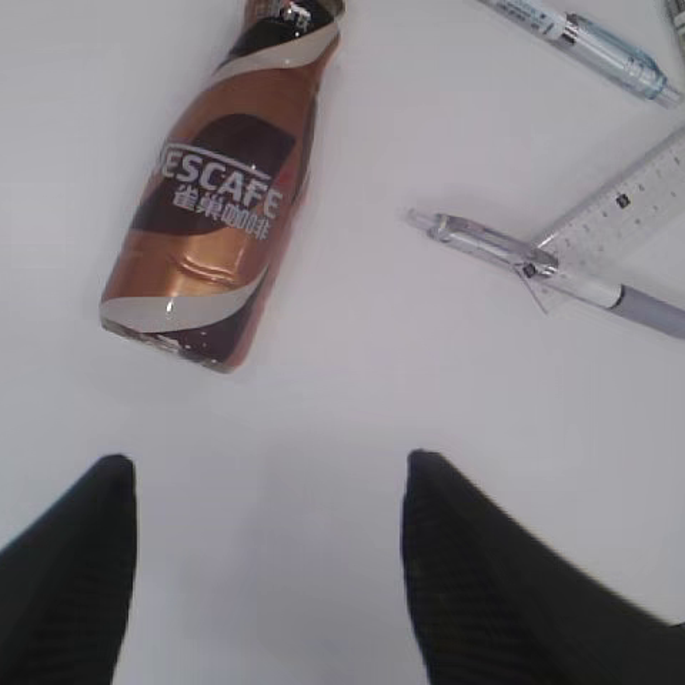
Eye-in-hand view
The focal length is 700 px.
- In the image seen by the wrist camera, must the arm shift upward or downward to aim at the ruler at (x=671, y=179)?
- Up
- Forward distance along the gripper's axis, fingertips to the ruler at (x=671, y=179)? A rough figure will do.
- Around 0.20 meters
- From the wrist camera view, is the ruler at (x=671, y=179) on the gripper's left side? (Y/N)
- N
